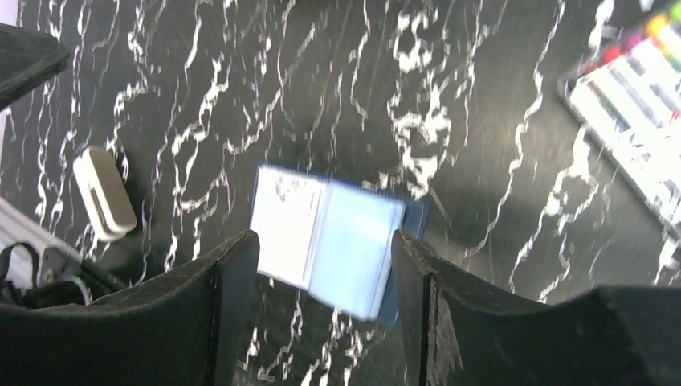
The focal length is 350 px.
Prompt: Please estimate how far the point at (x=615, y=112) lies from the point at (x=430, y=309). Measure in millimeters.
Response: Straight line: 198mm.

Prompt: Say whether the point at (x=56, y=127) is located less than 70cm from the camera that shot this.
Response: yes

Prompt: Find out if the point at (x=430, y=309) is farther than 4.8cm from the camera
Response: yes

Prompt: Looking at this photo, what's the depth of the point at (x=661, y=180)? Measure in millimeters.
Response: It's about 196mm away.

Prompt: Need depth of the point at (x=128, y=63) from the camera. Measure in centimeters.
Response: Estimated at 39.4cm.

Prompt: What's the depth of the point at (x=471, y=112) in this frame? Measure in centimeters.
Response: Maybe 24.7cm.

